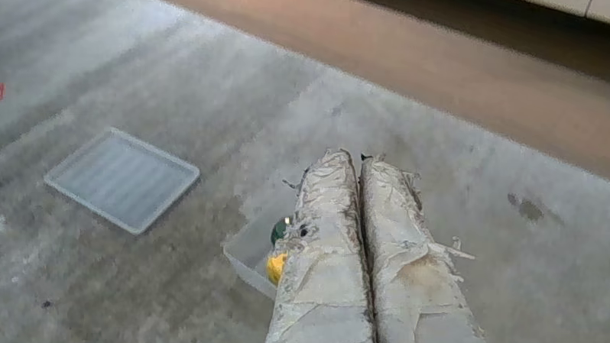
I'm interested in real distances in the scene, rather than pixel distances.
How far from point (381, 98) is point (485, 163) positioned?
0.28 m

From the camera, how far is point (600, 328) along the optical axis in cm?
73.2

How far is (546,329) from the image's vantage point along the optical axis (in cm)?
73.3

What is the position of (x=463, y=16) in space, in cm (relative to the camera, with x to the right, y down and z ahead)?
(42.9, -41.8, 135.4)

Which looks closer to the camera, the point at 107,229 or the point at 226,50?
the point at 107,229

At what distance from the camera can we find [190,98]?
1.16 m

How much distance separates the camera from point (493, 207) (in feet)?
2.94

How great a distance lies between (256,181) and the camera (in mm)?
972

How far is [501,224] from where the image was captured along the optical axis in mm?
872

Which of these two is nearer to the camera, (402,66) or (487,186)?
(487,186)

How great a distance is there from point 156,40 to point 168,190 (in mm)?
550

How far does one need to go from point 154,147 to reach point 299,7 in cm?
63.7

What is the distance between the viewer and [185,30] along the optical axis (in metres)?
1.36

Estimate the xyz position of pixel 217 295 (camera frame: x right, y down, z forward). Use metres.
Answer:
(-0.144, 0.205, 0.805)

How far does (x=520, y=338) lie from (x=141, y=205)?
699mm

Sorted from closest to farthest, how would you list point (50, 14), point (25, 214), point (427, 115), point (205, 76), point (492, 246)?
point (492, 246) < point (25, 214) < point (427, 115) < point (205, 76) < point (50, 14)

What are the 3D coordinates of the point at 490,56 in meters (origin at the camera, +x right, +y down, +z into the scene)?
(0.457, -0.283, 1.227)

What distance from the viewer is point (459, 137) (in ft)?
3.38

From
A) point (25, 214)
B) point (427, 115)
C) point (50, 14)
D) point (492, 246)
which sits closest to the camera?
point (492, 246)

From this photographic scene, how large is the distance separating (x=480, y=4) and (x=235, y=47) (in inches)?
27.08

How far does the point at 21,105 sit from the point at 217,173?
1.789 feet

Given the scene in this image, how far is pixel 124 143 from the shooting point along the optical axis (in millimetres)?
1063

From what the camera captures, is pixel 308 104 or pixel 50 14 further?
pixel 50 14
